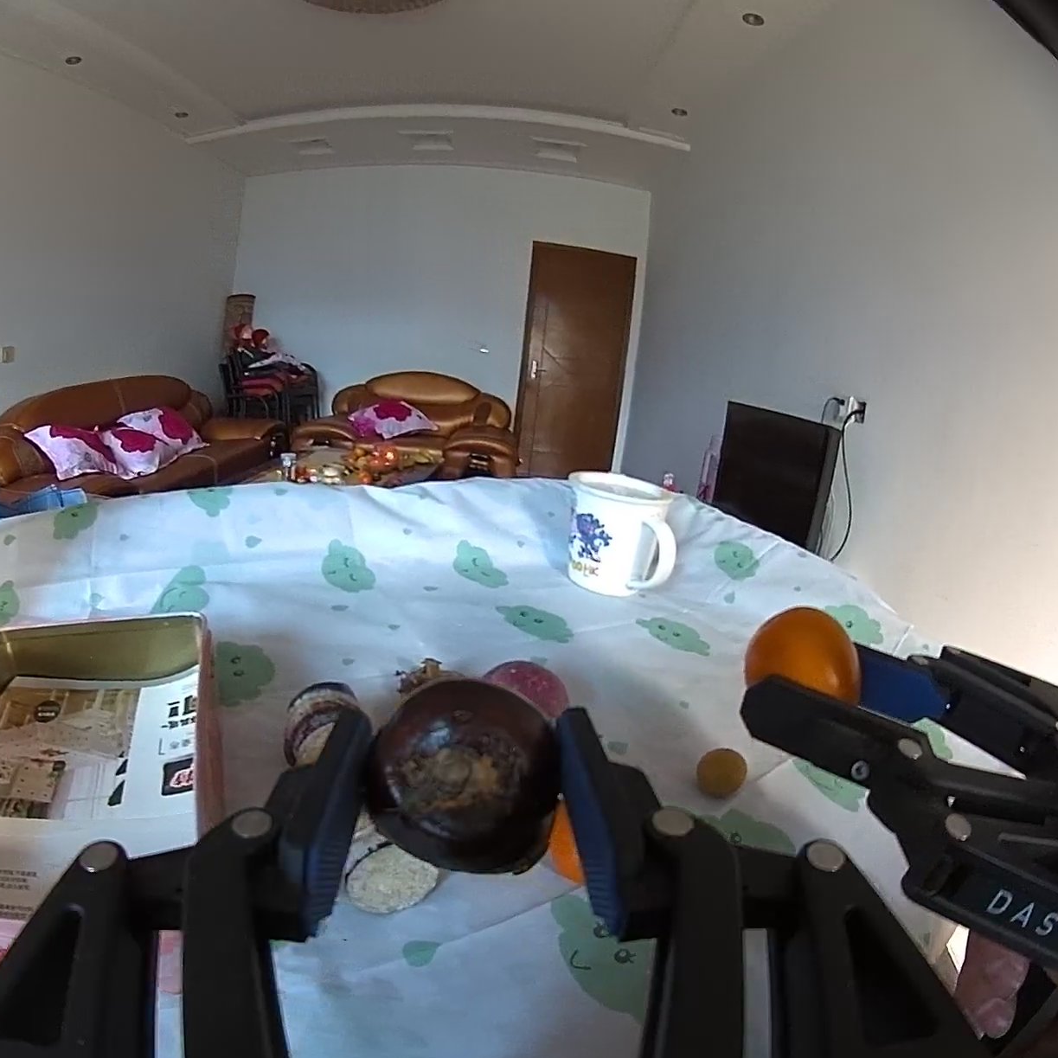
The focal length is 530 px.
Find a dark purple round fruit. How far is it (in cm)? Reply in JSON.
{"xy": [460, 788], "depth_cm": 10.0}
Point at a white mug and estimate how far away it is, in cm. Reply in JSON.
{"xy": [624, 549], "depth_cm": 45.1}
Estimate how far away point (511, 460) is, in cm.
348.1
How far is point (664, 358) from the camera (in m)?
3.341
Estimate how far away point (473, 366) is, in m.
4.091
